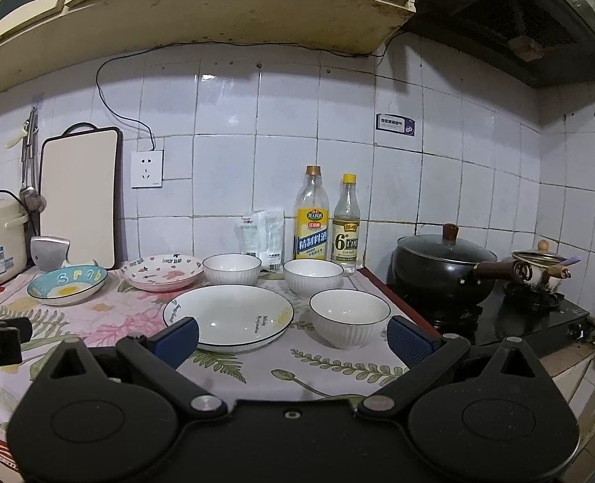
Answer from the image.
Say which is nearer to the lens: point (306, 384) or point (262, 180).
Point (306, 384)
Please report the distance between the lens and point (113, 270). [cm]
62.0 centimeters
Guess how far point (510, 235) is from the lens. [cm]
85.0 centimeters
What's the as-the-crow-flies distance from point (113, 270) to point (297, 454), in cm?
73.8 centimeters
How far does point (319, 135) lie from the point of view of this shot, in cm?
68.7 centimeters
